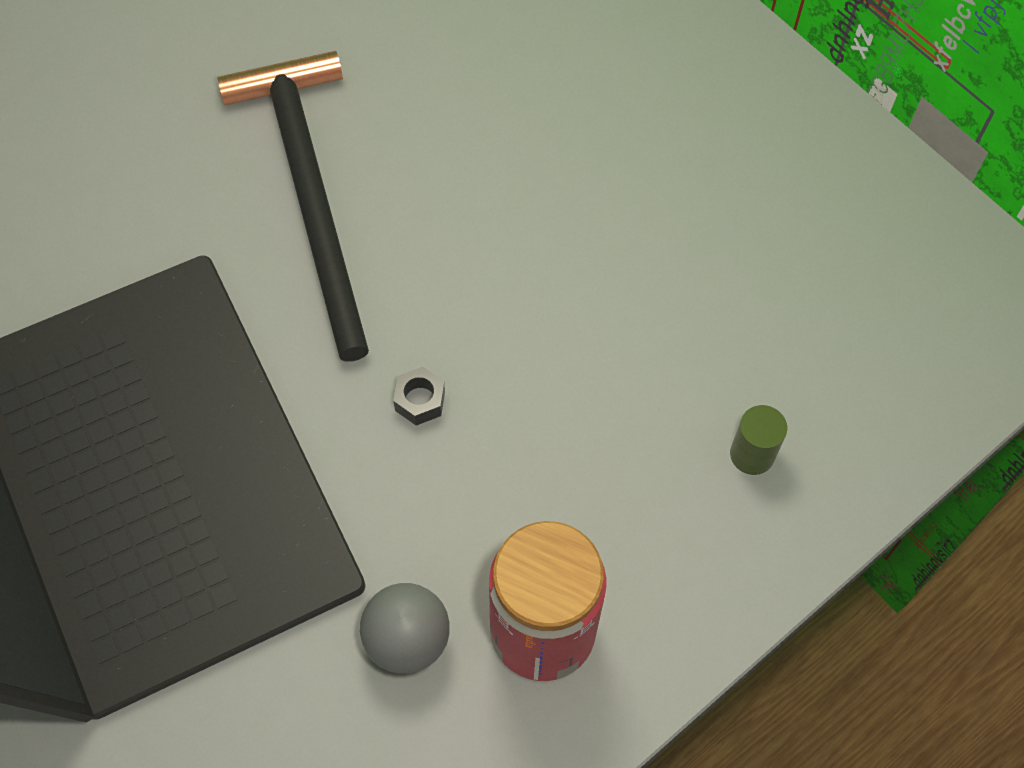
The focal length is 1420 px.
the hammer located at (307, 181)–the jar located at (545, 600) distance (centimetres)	47.2
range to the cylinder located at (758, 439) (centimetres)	109.9
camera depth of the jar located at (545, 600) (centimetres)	95.0
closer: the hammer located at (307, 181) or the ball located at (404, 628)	ball
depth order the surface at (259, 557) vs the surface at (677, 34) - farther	surface at (677, 34)
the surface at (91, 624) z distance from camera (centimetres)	107.6
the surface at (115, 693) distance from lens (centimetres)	105.4
